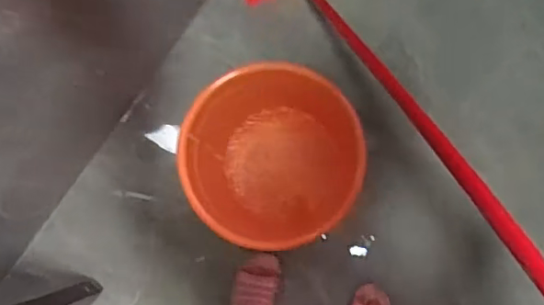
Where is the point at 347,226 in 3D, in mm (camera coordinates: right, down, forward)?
(176, 171, 1221)

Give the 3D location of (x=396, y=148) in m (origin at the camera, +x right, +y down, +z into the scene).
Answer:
(0.285, -0.009, 1.206)

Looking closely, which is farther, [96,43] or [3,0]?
[96,43]

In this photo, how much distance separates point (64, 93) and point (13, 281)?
486 millimetres

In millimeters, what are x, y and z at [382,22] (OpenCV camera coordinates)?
(266, -312, 1265)

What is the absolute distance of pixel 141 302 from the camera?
4.074 feet

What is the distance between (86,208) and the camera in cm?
126.2

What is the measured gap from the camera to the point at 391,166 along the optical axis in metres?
1.212

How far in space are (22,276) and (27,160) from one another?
332 millimetres

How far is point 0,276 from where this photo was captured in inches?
46.21

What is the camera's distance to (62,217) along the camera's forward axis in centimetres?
126.2

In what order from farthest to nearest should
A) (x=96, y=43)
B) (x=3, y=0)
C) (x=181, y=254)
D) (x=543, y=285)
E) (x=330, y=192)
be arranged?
1. (x=181, y=254)
2. (x=330, y=192)
3. (x=96, y=43)
4. (x=3, y=0)
5. (x=543, y=285)

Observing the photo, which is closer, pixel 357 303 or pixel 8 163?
pixel 8 163

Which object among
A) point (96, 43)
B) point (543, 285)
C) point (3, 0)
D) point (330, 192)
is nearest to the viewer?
point (543, 285)

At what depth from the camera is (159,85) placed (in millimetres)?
1248

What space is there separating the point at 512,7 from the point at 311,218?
66.3 cm

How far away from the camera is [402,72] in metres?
1.242

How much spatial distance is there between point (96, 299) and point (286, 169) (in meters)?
0.543

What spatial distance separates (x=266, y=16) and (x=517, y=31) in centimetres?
57.9

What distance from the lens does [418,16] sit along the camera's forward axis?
1.268 meters

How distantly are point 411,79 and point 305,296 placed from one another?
0.566 metres

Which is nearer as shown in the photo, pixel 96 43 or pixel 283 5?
pixel 96 43

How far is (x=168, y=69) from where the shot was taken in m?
1.238
